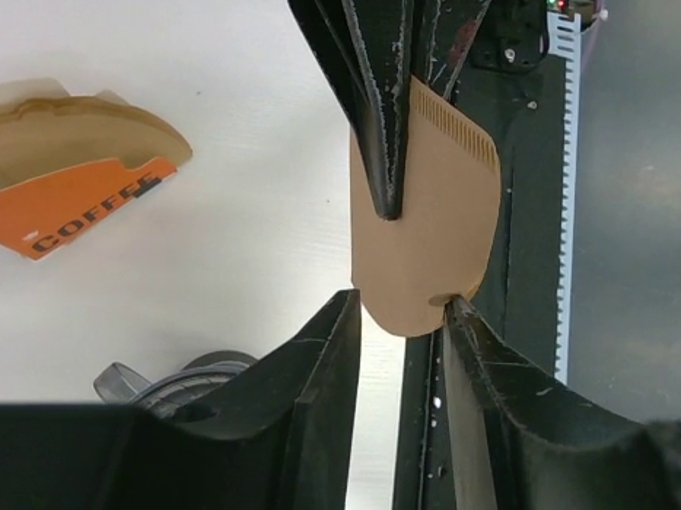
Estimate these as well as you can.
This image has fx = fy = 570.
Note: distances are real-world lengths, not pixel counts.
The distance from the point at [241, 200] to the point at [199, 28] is 15.4 centimetres.
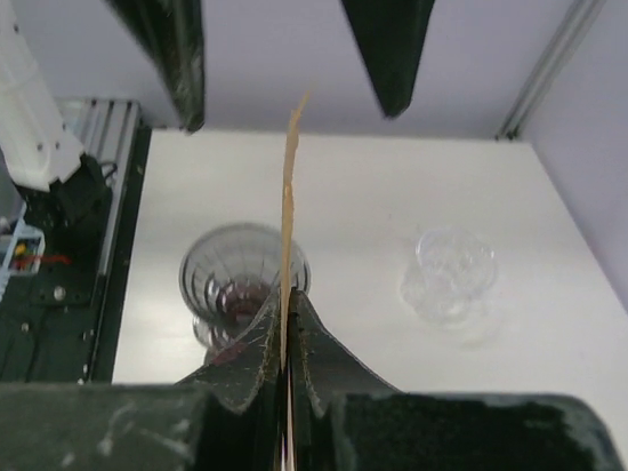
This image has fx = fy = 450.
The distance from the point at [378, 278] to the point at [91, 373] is 38.2 centimetres.
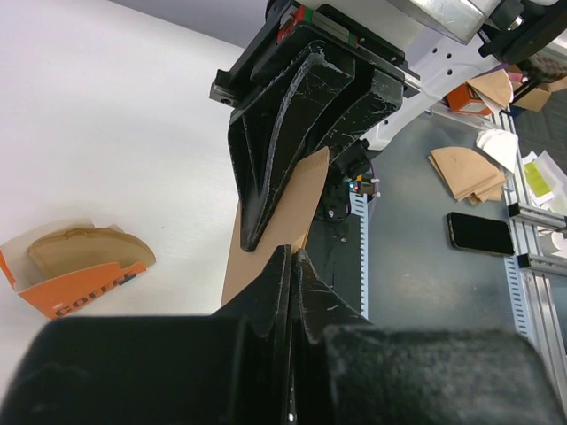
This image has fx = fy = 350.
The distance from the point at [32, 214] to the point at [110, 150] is 14.5 centimetres.
